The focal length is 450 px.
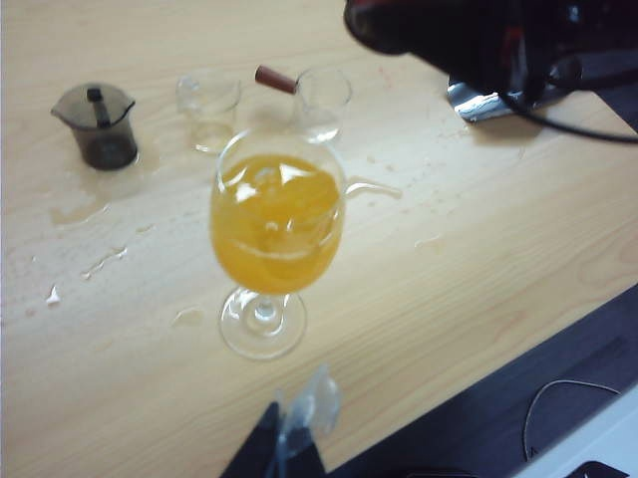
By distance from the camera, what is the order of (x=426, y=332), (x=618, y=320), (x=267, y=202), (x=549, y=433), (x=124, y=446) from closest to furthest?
1. (x=267, y=202)
2. (x=124, y=446)
3. (x=426, y=332)
4. (x=549, y=433)
5. (x=618, y=320)

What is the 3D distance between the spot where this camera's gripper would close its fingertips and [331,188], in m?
0.165

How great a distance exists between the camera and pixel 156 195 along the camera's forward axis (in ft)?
1.436

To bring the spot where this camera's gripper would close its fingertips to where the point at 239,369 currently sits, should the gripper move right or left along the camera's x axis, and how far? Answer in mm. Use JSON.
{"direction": "left", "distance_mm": 62}

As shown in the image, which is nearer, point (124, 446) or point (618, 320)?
point (124, 446)

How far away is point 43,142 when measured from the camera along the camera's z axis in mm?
447

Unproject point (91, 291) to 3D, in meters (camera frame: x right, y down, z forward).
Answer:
(-0.197, 0.043, 0.380)

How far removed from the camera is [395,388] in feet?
1.244

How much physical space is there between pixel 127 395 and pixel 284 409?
0.392 ft

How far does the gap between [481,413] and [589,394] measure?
32.6 centimetres

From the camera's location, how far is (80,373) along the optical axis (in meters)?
0.346

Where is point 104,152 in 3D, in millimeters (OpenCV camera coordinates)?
(-208, -81, 424)

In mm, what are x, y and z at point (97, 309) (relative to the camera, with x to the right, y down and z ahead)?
(-189, 57, 373)

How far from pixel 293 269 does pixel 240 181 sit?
0.176 ft

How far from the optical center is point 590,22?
0.220 m

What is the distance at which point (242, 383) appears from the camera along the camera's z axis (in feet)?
1.186

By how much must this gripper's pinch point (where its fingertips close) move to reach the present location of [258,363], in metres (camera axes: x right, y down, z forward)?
(-0.047, 0.064, 0.276)

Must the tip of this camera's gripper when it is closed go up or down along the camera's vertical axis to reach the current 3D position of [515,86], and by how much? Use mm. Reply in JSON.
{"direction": "up", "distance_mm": 109}

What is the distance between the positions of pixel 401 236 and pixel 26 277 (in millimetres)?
337

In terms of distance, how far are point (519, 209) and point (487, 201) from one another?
0.037 meters

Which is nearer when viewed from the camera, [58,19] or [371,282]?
[371,282]

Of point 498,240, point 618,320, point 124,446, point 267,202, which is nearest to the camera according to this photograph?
point 267,202

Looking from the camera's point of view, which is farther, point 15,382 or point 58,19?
point 58,19

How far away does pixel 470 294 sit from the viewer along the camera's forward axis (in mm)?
437

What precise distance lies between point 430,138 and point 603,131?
24.7cm

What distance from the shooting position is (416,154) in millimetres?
521

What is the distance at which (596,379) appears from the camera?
1265 mm
